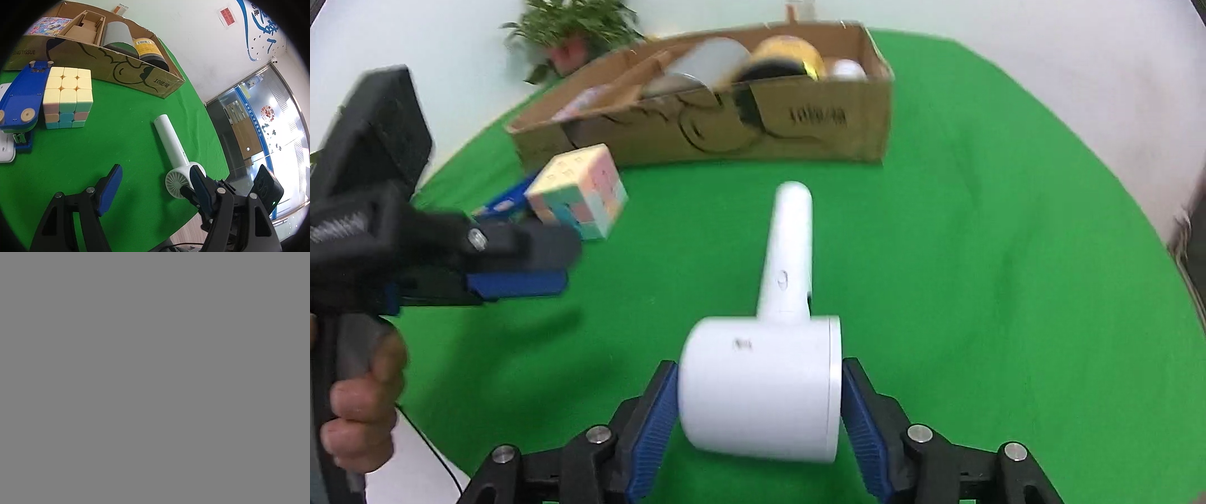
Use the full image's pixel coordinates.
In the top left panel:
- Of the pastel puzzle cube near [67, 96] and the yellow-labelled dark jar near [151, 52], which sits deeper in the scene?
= yellow-labelled dark jar
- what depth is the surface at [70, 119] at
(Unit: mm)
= 109
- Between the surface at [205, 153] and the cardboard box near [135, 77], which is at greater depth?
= surface at [205, 153]
